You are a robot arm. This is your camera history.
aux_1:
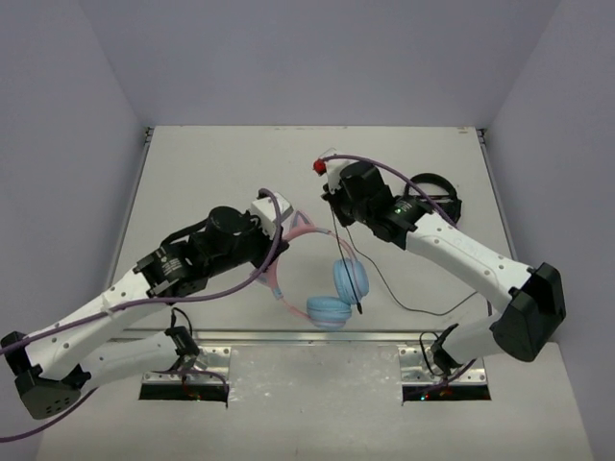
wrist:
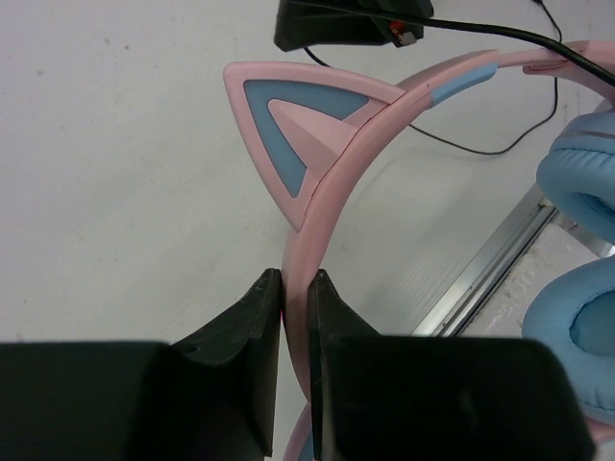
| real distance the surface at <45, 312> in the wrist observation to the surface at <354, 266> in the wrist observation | 13.1 inches |
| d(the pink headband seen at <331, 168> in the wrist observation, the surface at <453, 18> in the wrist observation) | 19.8 inches |
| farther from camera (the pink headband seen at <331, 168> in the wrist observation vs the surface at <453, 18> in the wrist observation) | the surface at <453, 18> in the wrist observation |
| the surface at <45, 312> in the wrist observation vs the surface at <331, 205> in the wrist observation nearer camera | the surface at <331, 205> in the wrist observation |
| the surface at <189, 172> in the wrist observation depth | 17.1 inches |
